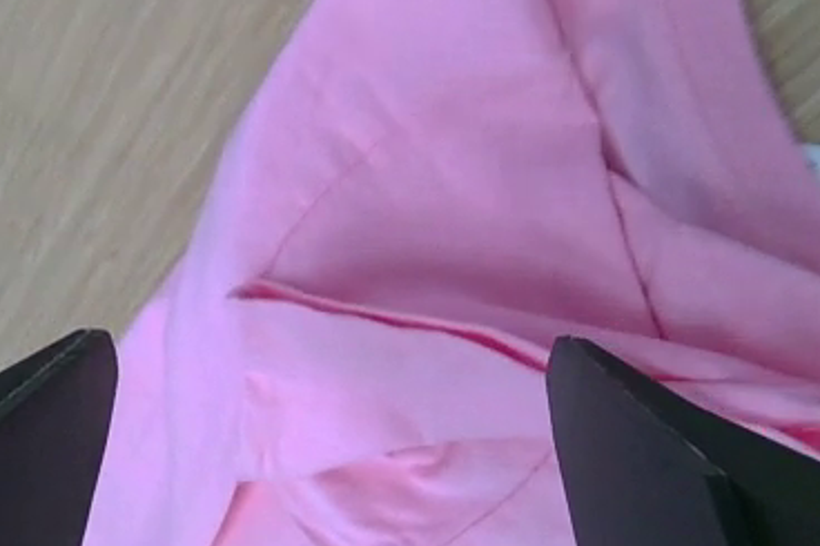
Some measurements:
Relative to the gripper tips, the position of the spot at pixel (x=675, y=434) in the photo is lower.
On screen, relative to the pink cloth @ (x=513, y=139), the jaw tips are lower.
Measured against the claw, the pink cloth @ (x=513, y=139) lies right.
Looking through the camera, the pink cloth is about 25.3 cm away.
